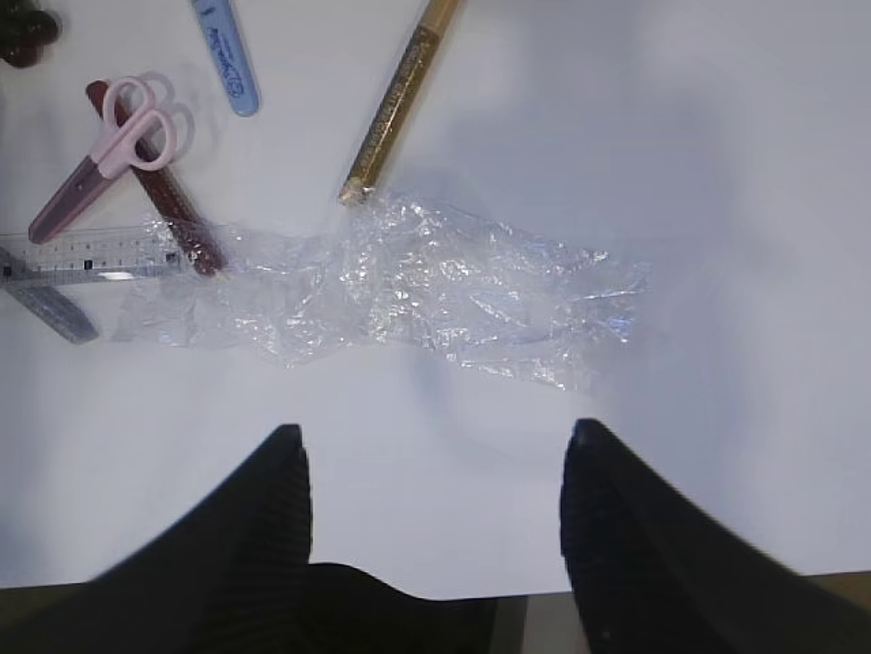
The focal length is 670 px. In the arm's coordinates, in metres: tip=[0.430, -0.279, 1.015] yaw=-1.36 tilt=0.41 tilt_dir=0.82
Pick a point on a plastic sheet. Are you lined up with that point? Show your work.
Plastic sheet: pixel (410, 292)
Where the gripper would land: (530, 309)
Error right in the image ≈ -0.064 m
Error up in the image ≈ 0.008 m
Image right, in the arm's axes = (cos(yaw), sin(yaw)) = (cos(-1.36), sin(-1.36)) = (0.209, -0.978)
Image up, in the arm's axes = (-sin(yaw), cos(yaw)) = (0.978, 0.209)
Move = error right × image right + error up × image up = -0.064 × (0.209, -0.978) + 0.008 × (0.978, 0.209) = (-0.006, 0.064) m
Goal = tip + move = (0.430, -0.279) + (-0.006, 0.064) = (0.424, -0.215) m
Distance to move = √((-0.006)² + 0.064²) = 0.064 m
Lined up (within 0.02 m)? 0.064 ≥ 0.02, so no
